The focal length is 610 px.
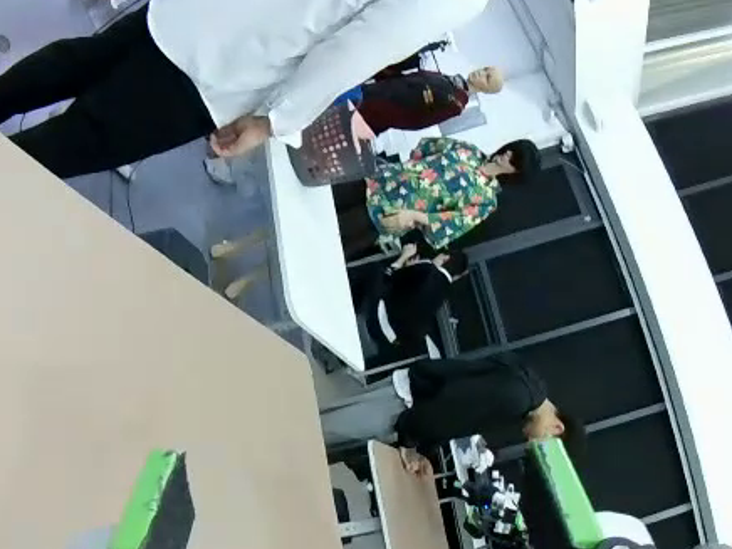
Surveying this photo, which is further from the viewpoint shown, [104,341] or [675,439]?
[675,439]

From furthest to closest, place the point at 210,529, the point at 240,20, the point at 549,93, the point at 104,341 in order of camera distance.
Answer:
the point at 549,93 > the point at 240,20 > the point at 210,529 > the point at 104,341

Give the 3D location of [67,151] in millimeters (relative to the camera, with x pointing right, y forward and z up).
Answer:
(-650, 1205, 271)

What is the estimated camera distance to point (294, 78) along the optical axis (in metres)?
1.112

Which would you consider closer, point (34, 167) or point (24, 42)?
point (34, 167)

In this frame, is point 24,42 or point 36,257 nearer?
point 36,257

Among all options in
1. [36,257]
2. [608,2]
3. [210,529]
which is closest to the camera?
[36,257]

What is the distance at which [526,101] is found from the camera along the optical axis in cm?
464.0

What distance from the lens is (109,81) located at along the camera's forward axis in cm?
115.3

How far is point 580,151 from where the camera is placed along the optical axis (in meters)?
4.906

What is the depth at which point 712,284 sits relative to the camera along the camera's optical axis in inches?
163.65

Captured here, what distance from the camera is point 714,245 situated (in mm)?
4234

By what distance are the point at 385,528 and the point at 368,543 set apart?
30.9 cm

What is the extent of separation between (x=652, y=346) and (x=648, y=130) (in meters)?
1.835

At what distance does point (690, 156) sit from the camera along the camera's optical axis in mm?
4522

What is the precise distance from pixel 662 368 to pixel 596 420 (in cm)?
65.8

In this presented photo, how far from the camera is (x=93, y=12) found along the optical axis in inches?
97.00

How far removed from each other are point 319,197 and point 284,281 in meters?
0.596

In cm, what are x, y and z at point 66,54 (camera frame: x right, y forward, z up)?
(-70.3, 125.2, 52.2)

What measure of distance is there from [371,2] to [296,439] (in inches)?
33.22

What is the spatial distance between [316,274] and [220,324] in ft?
2.234

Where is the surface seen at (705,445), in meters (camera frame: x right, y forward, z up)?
(2.484, 3.844, -1.232)

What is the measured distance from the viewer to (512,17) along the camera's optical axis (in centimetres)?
483.1
